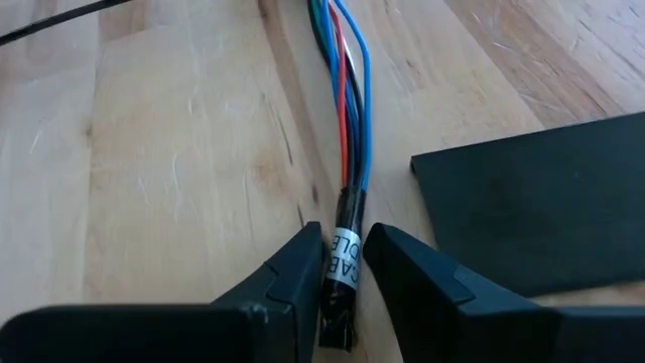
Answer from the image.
Operator: Depth reading at the white printed label at 344,267? (Unit: m) Roughly is fine.
Robot: 0.10m
